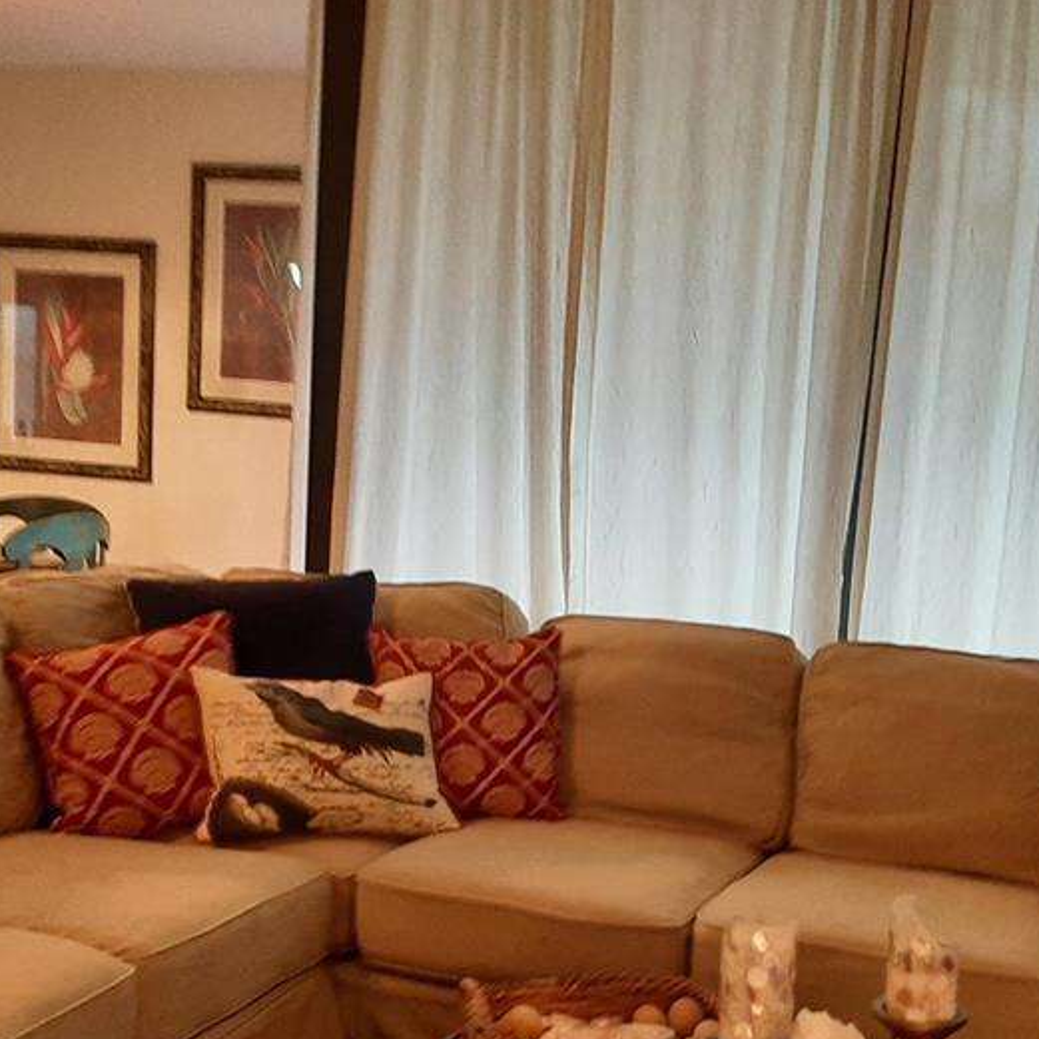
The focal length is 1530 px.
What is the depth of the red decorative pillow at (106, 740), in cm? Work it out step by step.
Edge pixels: (143, 632), (143, 840)
Physical size ≈ 38.9 cm
Size in pixels = 840 - 632 = 208 px
Distance from the camera = focal length · physical size / size in pixels = 1530 · 38.9 / 208 = 286.1 cm
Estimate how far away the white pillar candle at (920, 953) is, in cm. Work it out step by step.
Edge pixels: (914, 897), (914, 1026)
Physical size ≈ 13.8 cm
Size in pixels = 1026 - 897 = 129 px
Distance from the camera = focal length · physical size / size in pixels = 1530 · 13.8 / 129 = 163.7 cm
